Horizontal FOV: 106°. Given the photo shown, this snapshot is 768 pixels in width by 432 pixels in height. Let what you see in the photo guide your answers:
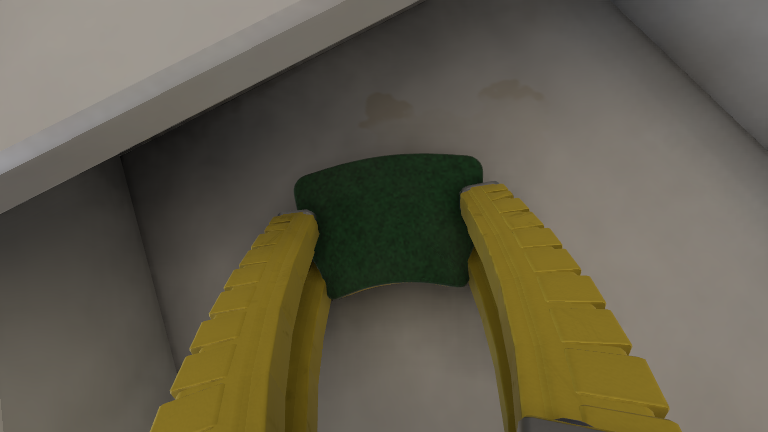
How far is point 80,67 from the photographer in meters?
0.076

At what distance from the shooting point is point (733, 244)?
0.500ft

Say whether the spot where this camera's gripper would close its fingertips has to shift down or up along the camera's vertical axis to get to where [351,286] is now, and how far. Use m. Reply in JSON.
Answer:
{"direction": "down", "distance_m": 0.021}

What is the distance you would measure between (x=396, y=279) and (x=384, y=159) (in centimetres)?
6.0

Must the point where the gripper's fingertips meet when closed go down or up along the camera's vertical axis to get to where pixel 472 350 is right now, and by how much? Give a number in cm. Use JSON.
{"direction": "down", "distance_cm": 5.8}

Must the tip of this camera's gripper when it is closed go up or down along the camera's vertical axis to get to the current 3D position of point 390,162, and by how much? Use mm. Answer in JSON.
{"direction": "up", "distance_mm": 39}

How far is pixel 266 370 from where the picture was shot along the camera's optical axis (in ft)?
0.228

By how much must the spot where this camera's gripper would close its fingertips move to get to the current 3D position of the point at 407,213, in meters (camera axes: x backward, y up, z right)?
(0.005, 0.013, 0.007)

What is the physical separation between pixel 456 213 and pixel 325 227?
0.065 m

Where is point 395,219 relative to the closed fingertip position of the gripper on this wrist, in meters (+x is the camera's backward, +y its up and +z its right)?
(0.005, 0.010, 0.002)

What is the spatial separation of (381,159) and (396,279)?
0.198 ft

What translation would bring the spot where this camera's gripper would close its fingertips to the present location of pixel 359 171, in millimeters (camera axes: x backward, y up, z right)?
(-2, 35, -16)

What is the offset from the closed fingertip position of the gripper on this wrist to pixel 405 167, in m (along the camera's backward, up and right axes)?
(0.000, 0.036, 0.007)

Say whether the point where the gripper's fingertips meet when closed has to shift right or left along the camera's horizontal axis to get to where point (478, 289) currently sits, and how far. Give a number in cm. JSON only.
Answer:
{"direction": "right", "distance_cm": 3.5}

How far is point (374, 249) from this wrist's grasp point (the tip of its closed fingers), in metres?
0.012

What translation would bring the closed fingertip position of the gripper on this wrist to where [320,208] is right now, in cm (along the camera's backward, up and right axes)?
(-0.2, 1.6, -3.6)

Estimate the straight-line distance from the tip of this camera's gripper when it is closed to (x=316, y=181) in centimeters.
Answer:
4.9

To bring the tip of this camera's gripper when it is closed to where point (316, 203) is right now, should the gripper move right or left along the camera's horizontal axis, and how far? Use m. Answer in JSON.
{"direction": "left", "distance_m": 0.038}

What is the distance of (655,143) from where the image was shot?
0.559 ft

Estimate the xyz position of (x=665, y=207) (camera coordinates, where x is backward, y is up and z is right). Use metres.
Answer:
(-0.161, 0.005, 0.155)
